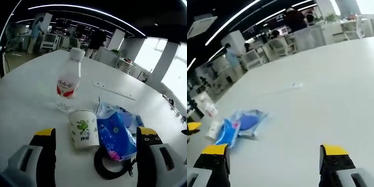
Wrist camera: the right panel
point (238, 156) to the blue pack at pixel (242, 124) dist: 140 millimetres
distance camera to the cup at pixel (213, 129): 387 millimetres
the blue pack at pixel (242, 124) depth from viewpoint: 401 millimetres
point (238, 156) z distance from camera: 286 millimetres
